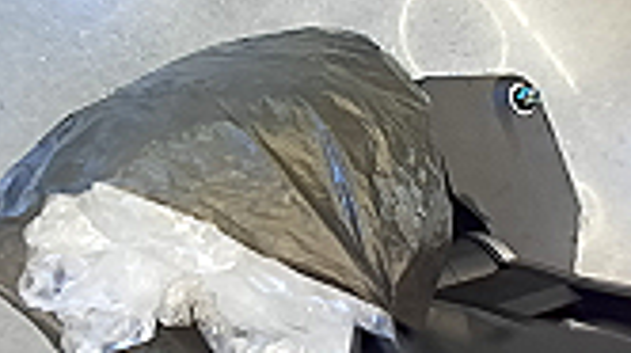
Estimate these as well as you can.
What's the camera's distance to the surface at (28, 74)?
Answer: Approximately 62.6 cm.
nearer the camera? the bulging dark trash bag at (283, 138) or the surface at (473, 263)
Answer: The bulging dark trash bag at (283, 138).
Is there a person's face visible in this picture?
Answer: No, there isn't.
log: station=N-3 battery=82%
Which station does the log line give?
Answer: Station N-3
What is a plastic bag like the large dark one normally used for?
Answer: It is normally used for holding and carrying away rubbish.
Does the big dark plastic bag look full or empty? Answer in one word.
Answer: Full
